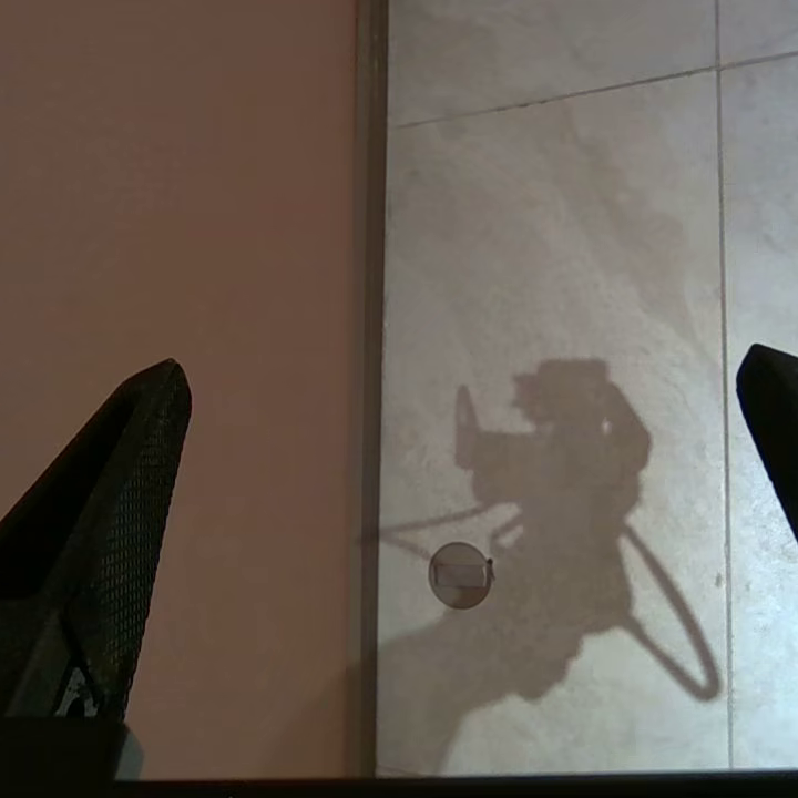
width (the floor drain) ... 6.1 cm.
